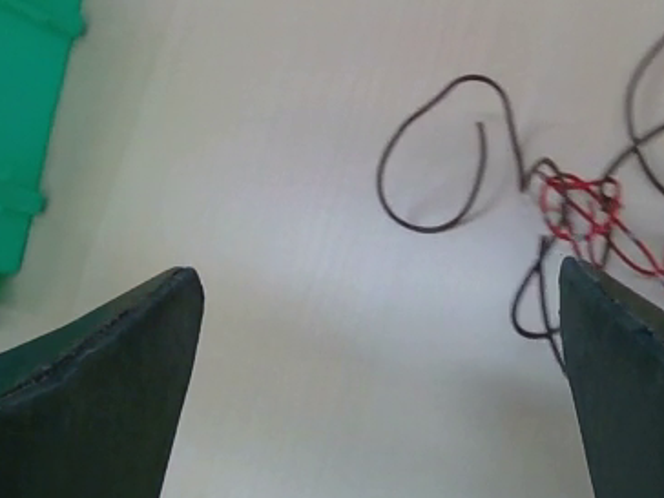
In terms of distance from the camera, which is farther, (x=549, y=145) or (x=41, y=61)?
(x=41, y=61)

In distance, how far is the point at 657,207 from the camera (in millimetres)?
212

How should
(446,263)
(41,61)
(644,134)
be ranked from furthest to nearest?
(41,61) → (446,263) → (644,134)

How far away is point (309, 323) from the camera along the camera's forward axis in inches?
10.44

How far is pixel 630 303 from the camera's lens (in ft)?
0.373

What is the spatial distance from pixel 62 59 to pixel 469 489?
0.273 m

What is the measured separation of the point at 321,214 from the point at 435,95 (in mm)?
61

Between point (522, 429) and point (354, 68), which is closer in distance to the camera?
point (522, 429)

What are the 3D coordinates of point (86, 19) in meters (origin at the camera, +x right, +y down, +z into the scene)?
(-0.120, -0.113, 0.358)

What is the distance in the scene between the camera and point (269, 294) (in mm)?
276

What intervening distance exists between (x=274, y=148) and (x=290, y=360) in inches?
3.26

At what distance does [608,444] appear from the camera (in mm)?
114

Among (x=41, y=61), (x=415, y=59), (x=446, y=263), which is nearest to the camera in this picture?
(x=446, y=263)

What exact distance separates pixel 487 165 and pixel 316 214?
0.068 metres

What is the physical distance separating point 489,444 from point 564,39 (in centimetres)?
13.6

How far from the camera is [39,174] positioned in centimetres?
35.0

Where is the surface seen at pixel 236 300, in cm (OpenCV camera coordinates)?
(-3.6, 1.9, 28.3)

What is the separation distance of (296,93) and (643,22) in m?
0.133

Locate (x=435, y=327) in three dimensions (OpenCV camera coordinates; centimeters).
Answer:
(3.5, 2.6, 24.1)

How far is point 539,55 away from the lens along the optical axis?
0.240m

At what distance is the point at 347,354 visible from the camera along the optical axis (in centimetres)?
25.6

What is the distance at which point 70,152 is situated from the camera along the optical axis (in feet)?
1.130
